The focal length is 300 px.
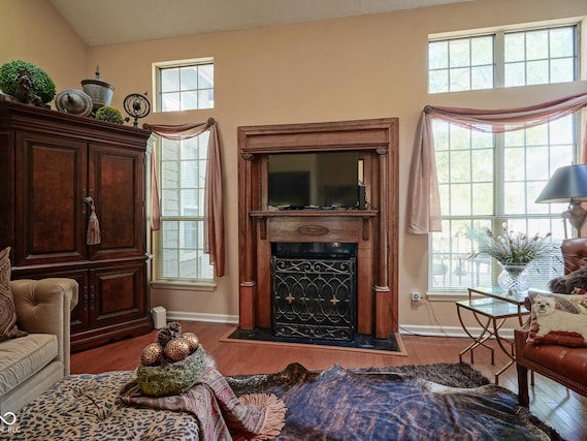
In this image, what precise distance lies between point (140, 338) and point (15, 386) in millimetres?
1529

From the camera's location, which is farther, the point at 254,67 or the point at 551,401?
the point at 254,67

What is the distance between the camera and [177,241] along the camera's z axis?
3.81m

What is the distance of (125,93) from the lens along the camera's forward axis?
3853mm

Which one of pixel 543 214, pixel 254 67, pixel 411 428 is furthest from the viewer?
pixel 254 67

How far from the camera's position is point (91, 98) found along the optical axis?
3136 mm

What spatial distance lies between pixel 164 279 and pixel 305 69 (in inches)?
121

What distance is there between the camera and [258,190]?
3434 mm

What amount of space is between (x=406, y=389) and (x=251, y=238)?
2.07 m

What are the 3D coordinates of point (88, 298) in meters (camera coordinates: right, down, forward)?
(-1.97, 0.75, 2.92)

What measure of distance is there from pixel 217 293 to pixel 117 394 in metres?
2.27

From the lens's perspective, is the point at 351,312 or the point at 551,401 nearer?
the point at 551,401

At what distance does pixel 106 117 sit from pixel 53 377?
2.35 meters

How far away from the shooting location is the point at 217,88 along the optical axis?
3.60 meters

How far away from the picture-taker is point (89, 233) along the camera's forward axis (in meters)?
2.87

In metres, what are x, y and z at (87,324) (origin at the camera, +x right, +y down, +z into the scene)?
(-1.97, 0.99, 2.91)

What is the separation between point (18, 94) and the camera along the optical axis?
2.65m

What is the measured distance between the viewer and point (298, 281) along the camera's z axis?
10.3ft

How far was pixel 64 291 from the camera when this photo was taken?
214 cm

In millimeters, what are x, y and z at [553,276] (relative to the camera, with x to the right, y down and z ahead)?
(2665, 569, 2951)

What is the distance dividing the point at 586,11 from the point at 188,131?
433 centimetres

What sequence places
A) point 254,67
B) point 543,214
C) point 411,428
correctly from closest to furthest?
point 411,428
point 543,214
point 254,67
